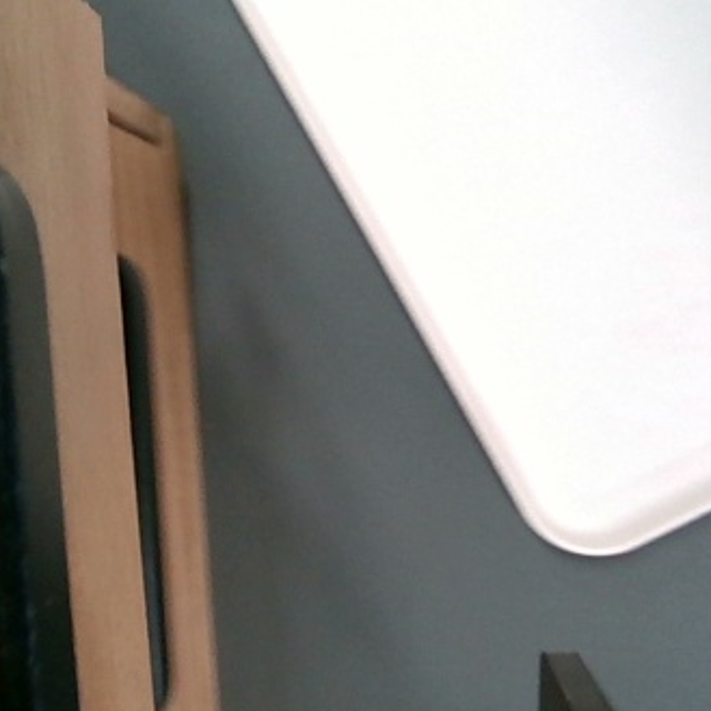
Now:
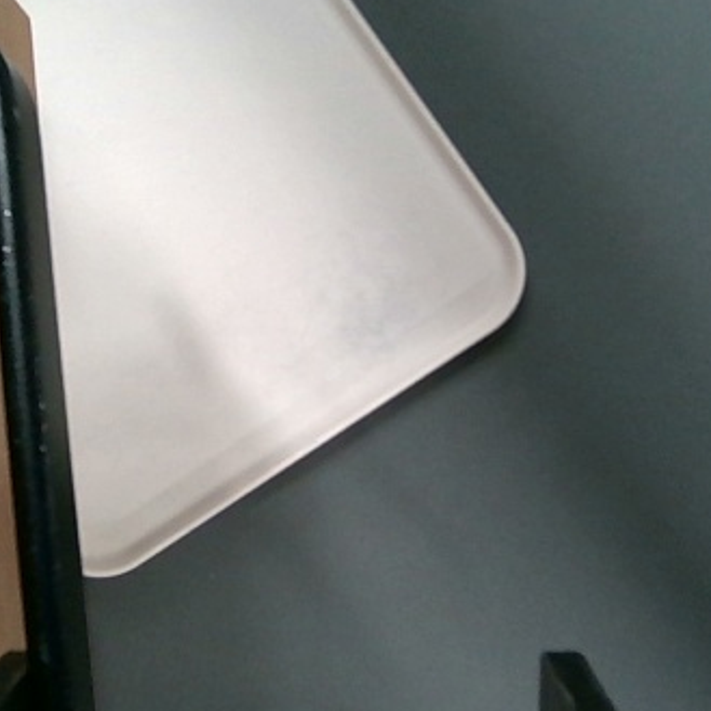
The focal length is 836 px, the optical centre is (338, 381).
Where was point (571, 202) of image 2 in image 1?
out of view
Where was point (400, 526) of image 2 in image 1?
out of view
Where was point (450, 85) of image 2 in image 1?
out of view
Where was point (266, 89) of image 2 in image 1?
out of view
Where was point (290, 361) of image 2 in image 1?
out of view
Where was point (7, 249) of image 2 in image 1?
moved
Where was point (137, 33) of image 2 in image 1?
out of view
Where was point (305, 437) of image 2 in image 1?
out of view
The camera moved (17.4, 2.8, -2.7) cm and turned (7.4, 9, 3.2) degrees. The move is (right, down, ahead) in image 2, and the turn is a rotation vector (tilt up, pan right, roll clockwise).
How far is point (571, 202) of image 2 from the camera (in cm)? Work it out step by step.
Match in image 1: out of view, so can't triangulate
Depth ≈ 41.2 cm
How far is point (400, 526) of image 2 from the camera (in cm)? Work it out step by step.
Match in image 1: out of view, so can't triangulate
Depth ≈ 40.6 cm
